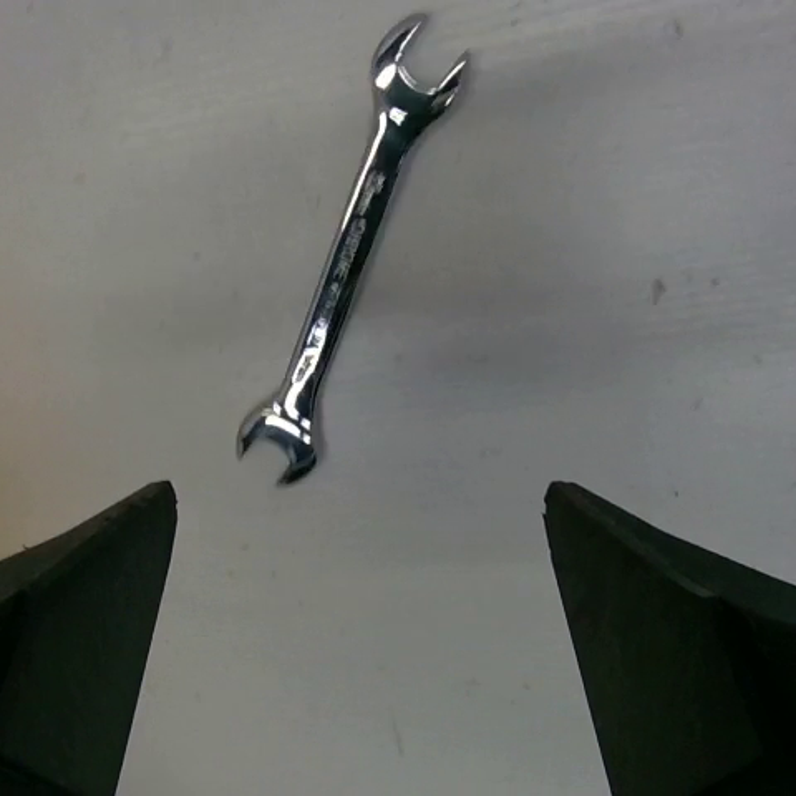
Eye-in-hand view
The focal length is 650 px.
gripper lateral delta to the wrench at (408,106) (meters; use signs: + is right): 0.014
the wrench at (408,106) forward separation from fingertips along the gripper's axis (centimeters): 9.6
